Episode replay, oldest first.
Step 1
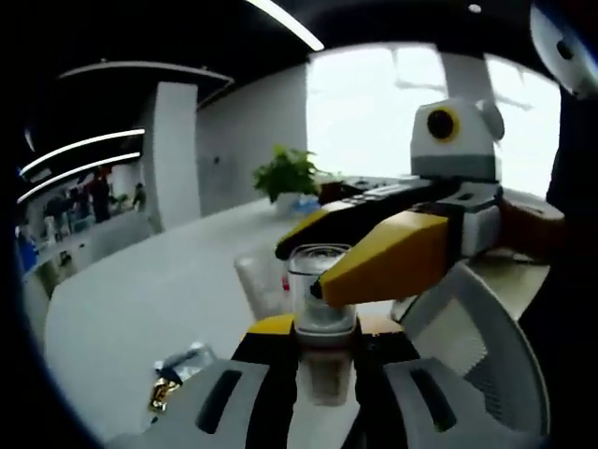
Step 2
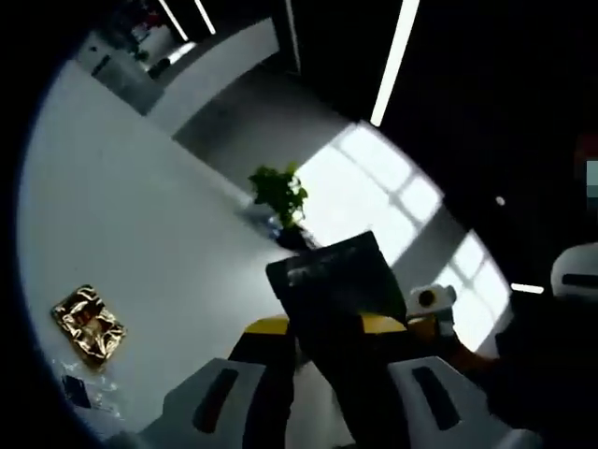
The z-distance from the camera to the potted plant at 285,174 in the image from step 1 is 0.962 m.
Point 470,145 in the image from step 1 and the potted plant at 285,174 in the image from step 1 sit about 0.935 m from each other.
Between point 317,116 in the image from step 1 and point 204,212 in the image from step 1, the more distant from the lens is point 204,212 in the image from step 1.
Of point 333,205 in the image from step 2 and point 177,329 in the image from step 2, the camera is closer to point 177,329 in the image from step 2.
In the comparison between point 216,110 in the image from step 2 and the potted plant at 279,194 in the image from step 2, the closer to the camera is the potted plant at 279,194 in the image from step 2.
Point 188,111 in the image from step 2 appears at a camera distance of 1.873 m.
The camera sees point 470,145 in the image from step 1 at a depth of 0.093 m.
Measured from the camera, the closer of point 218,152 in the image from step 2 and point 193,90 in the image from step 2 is point 193,90 in the image from step 2.
